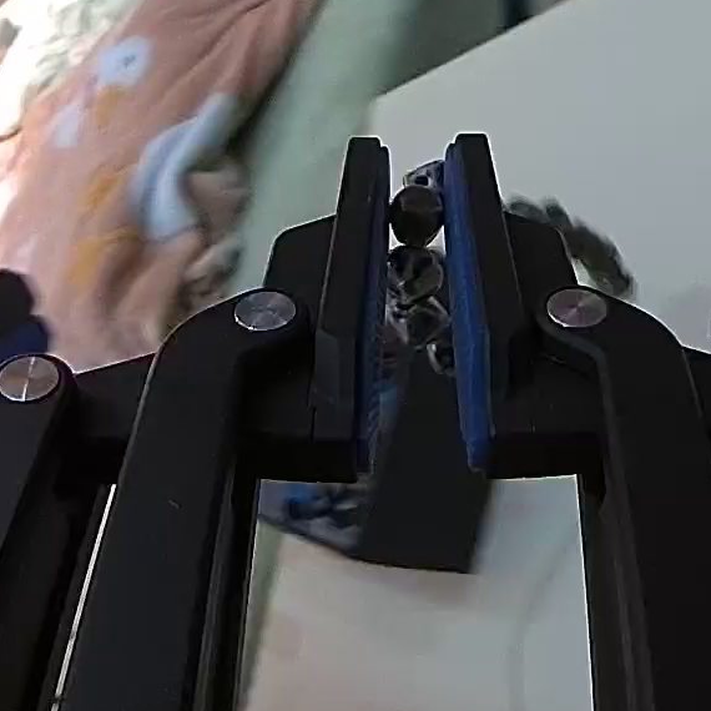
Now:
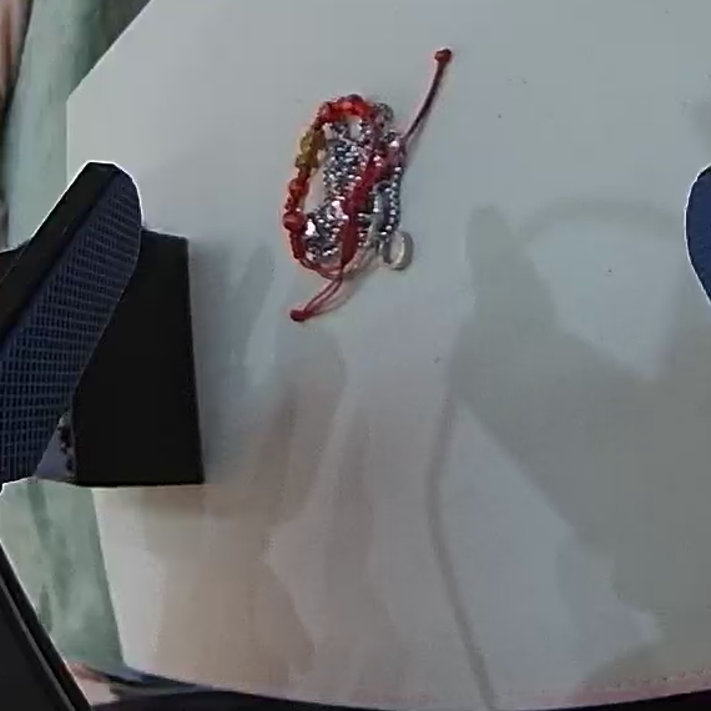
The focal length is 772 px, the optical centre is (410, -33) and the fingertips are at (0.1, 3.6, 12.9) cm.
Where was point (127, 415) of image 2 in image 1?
[424, 477]
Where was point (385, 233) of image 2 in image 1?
out of view
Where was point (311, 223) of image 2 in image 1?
out of view
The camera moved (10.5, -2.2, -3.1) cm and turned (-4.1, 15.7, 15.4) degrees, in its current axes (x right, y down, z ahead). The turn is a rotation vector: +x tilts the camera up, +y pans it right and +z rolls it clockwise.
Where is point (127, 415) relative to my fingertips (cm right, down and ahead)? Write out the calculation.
Same point in image 1: (424, 477)
Lens distortion: too large to triangulate
Estimated depth ~ 25.9 cm
Right of the camera ~ -11.5 cm
Down from the camera ~ 18.2 cm
Offset = (right, down, depth) - fingertips = (-11.5, 18.2, 25.9) - (0.1, 3.6, 12.9) = (-11.6, 14.6, 13.0) cm
Between the fingers? no
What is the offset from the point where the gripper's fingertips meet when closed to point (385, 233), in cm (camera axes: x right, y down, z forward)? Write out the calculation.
Same point in image 1: out of view, so can't triangulate
Estimated depth ~ 24.1 cm
Right of the camera ~ -0.8 cm
Down from the camera ~ 8.7 cm
Offset = (right, down, depth) - fingertips = (-0.8, 8.7, 24.1) - (0.1, 3.6, 12.9) = (-0.9, 5.1, 11.2) cm
Between the fingers? no
